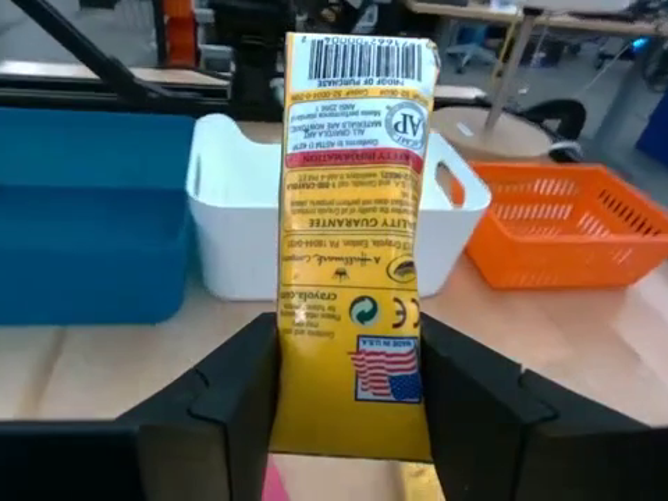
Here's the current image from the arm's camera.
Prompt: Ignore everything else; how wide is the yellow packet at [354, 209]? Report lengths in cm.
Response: 2.8 centimetres

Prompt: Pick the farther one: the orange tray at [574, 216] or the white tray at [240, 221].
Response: The orange tray

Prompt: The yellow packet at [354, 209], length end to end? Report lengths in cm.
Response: 8.7 centimetres

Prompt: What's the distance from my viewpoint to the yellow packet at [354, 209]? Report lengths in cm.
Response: 9.2 centimetres

